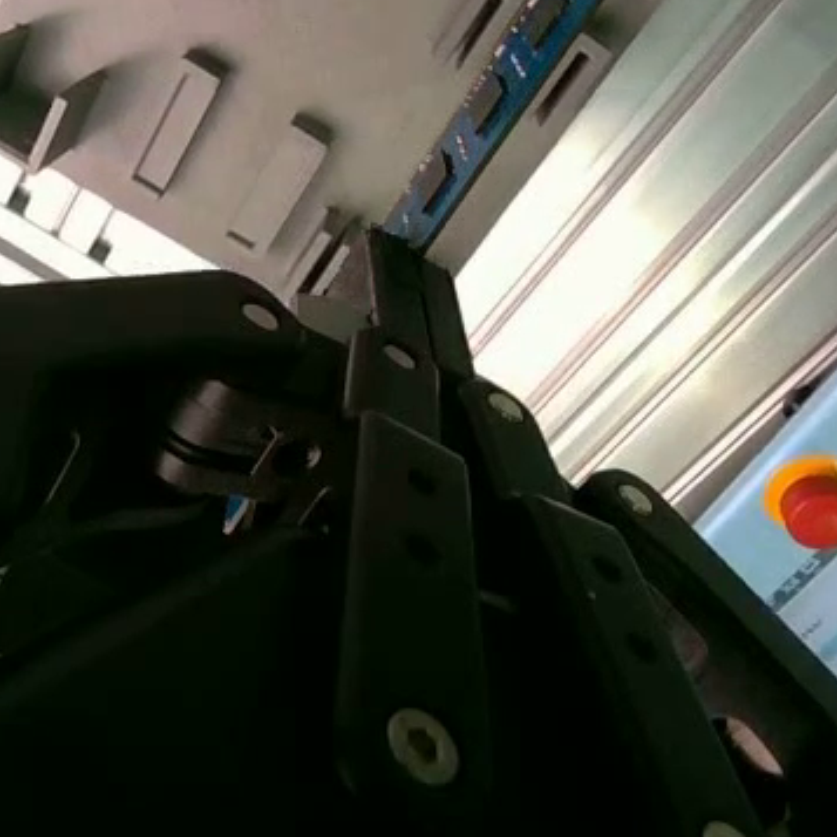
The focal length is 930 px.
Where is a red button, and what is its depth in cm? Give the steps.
Location: (819, 509)
Endpoints: (821, 477), (821, 547)
Span in pixels = 547 - 477 = 70 px
Real span ~ 2.9 cm
Distance from the camera = focal length * real span / span in pixels = 930 * 2.9 / 70 = 38.5 cm
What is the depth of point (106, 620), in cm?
7.1
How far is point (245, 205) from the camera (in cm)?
37.2
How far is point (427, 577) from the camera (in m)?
0.083
